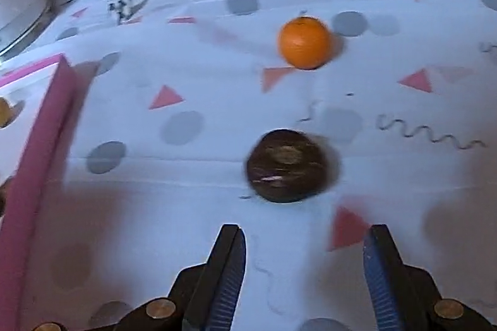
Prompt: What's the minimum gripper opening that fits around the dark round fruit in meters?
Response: about 0.044 meters

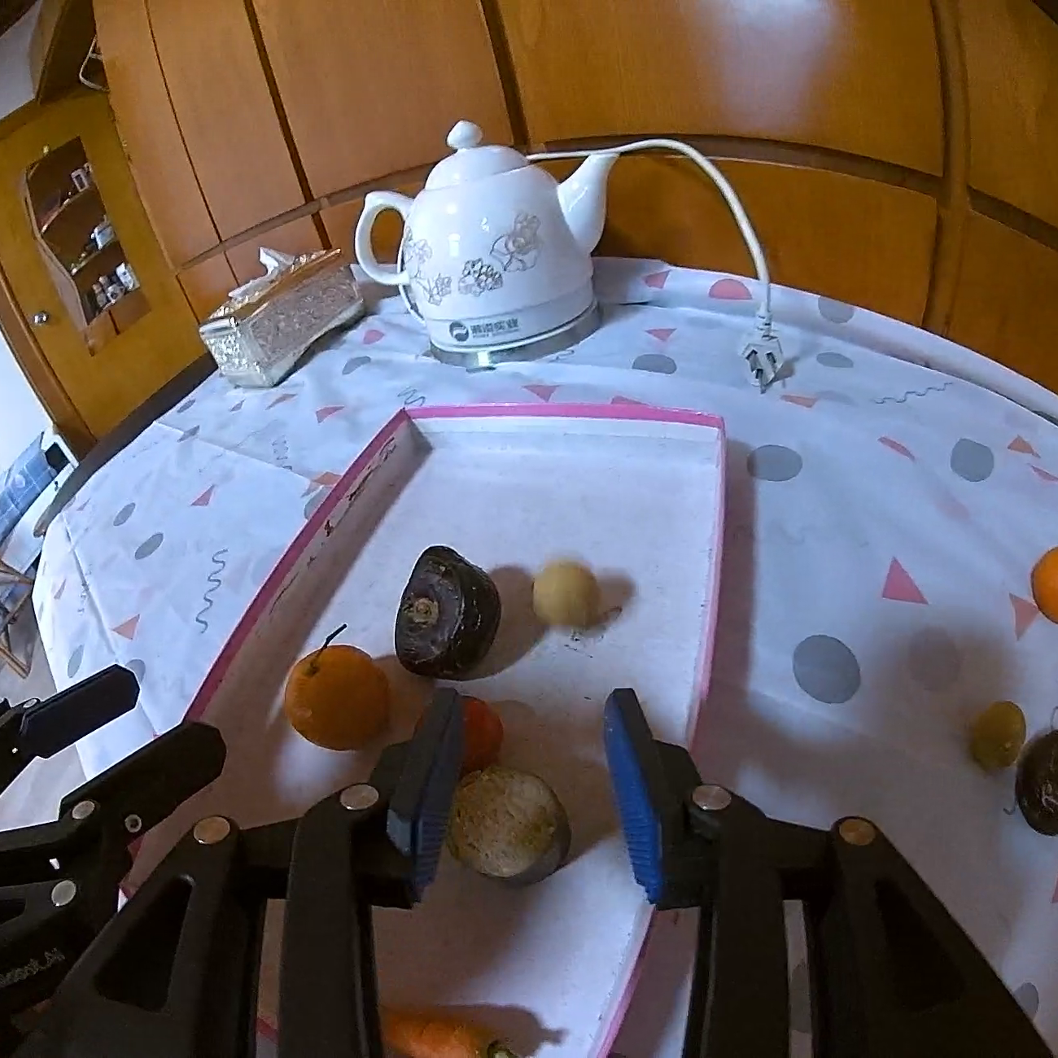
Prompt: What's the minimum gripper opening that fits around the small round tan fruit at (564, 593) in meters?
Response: about 0.025 meters

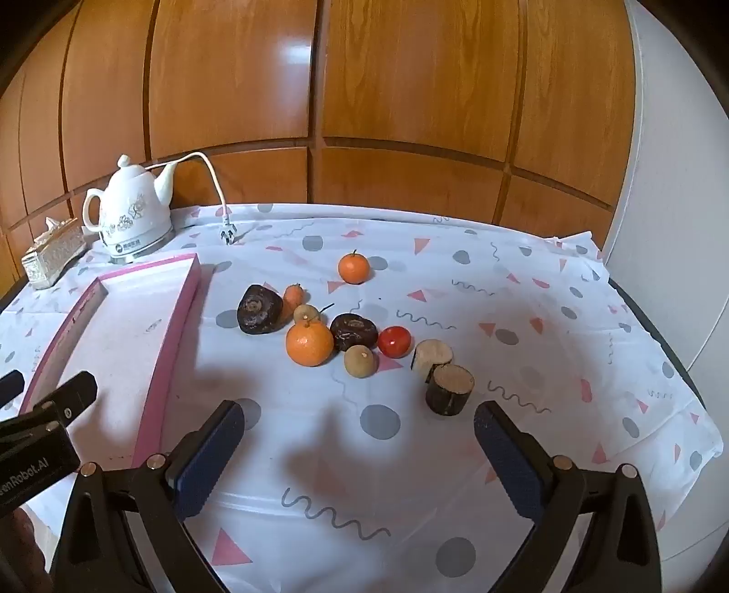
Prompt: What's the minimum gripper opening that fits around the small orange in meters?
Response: about 0.040 meters

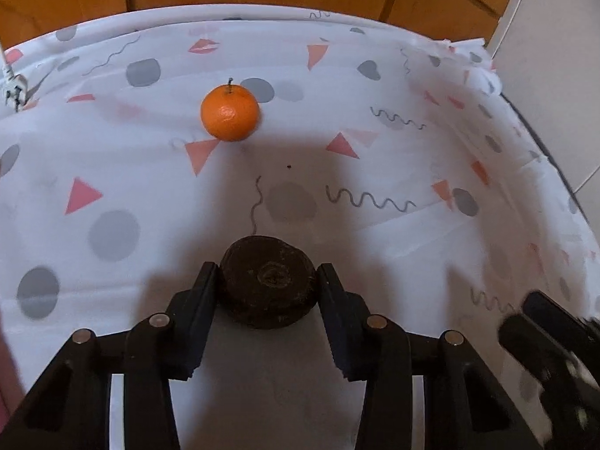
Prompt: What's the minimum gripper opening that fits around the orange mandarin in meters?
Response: about 0.038 meters

